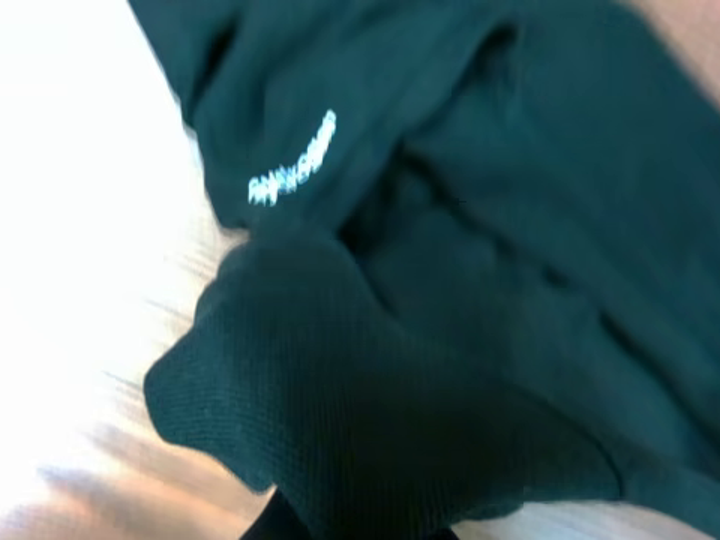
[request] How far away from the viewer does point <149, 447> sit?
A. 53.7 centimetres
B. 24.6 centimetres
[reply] B
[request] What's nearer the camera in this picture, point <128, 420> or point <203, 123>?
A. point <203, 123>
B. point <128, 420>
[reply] A
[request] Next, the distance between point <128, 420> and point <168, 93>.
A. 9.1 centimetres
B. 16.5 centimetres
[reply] B
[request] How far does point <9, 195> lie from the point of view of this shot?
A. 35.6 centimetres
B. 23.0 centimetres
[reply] B
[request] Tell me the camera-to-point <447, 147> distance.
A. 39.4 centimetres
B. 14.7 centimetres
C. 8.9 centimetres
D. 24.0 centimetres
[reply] D
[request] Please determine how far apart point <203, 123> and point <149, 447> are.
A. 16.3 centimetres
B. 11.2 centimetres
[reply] A
